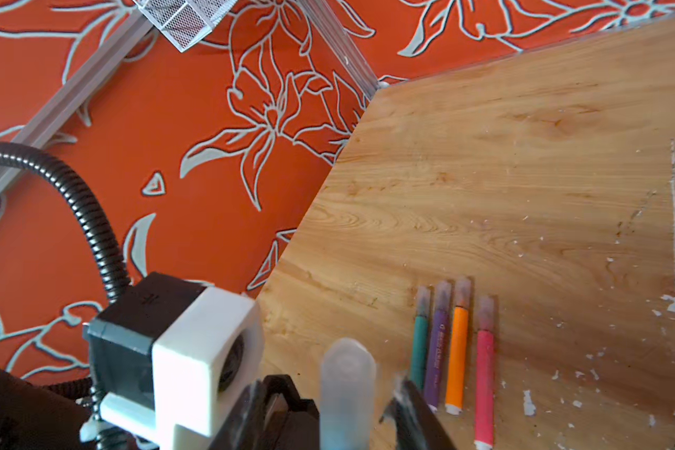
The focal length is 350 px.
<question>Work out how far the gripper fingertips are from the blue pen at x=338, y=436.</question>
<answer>About 0.7in from the blue pen at x=338, y=436.</answer>
